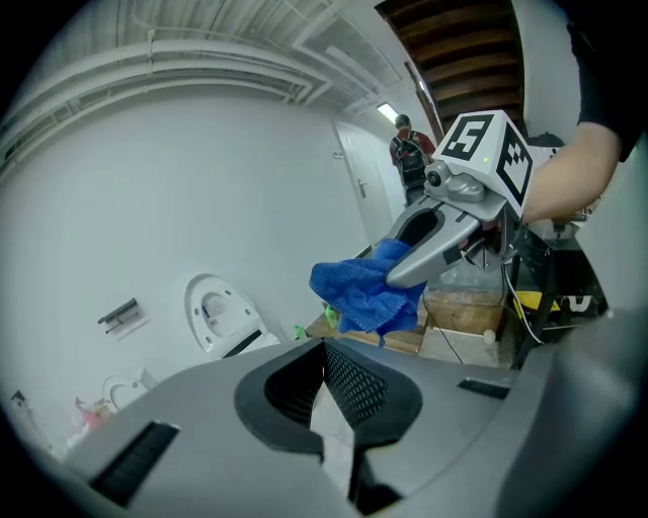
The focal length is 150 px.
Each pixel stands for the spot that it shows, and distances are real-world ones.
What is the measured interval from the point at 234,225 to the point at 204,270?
404mm

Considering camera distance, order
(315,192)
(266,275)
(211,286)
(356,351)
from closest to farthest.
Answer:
(356,351)
(211,286)
(266,275)
(315,192)

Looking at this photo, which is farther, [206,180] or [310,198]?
[310,198]

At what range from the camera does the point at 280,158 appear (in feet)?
4.351

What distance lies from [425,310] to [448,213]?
3.913ft

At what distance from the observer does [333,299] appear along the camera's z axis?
154mm

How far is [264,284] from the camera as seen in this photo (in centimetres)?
121.8

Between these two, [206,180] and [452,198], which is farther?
[206,180]

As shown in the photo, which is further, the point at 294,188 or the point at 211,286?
the point at 294,188

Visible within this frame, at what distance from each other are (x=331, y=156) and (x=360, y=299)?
7.272 feet

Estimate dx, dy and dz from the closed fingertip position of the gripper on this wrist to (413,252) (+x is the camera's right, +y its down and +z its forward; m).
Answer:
(0.077, -0.061, 0.022)

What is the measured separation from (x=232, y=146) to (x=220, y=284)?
114.2cm

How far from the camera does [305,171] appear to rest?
1530 mm

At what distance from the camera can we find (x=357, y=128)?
2294 millimetres

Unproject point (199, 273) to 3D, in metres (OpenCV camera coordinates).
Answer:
(-0.825, 0.086, 0.865)

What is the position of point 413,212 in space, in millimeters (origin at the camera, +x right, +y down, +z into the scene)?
(106, -57, 161)

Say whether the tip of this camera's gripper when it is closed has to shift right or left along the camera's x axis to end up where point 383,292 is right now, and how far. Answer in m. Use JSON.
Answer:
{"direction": "right", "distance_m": 0.053}

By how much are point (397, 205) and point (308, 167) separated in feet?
8.169

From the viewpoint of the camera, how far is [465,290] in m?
0.885

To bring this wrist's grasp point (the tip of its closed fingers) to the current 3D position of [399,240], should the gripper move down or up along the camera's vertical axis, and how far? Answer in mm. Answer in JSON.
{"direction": "up", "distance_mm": 77}

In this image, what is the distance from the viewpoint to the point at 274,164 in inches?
50.60

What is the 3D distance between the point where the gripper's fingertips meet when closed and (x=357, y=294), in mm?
52

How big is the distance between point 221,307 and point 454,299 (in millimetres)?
1605

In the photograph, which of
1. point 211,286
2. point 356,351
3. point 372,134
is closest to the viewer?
point 356,351

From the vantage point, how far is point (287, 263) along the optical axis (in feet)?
4.497

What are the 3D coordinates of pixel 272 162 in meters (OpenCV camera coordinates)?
(-0.477, -0.937, 1.270)

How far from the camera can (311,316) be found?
5.066 ft
